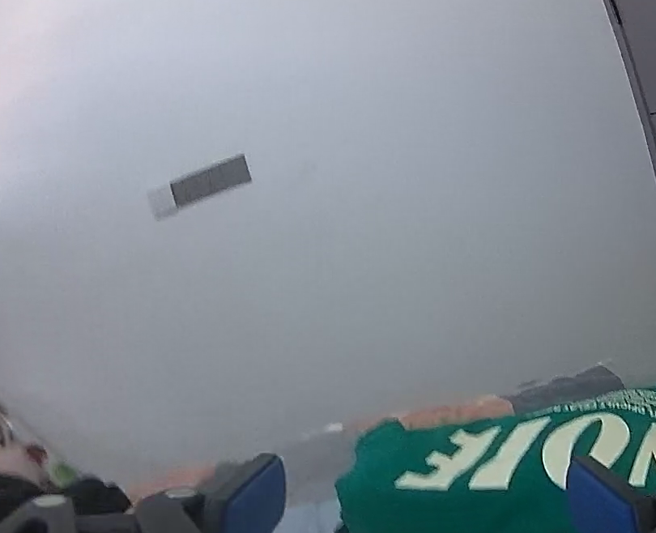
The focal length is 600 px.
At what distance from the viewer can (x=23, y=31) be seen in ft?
6.181

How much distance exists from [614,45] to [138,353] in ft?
6.253

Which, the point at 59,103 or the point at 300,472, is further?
the point at 59,103

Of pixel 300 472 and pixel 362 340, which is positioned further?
pixel 362 340

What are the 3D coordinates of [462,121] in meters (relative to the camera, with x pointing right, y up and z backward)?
(0.407, 0.457, -1.820)

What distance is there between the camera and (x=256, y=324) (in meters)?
1.969

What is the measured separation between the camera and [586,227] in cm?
182.4

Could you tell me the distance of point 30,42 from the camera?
6.199 ft

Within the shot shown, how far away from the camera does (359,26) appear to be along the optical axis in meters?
1.802

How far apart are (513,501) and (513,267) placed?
150.7 centimetres

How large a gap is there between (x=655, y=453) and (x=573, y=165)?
155.9cm

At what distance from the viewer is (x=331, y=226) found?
1904 mm

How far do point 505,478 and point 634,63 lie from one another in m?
1.706

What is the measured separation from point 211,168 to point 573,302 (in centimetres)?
125.3

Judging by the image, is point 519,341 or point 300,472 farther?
point 519,341

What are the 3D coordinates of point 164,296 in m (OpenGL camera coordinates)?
(-0.551, -0.091, -1.984)

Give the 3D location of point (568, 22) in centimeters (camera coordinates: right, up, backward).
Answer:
(74.6, 81.1, -173.5)

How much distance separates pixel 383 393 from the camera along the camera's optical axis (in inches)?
77.21

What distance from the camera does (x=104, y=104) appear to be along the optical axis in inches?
75.10

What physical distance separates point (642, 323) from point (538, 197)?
570mm

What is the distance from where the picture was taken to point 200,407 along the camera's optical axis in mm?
2029
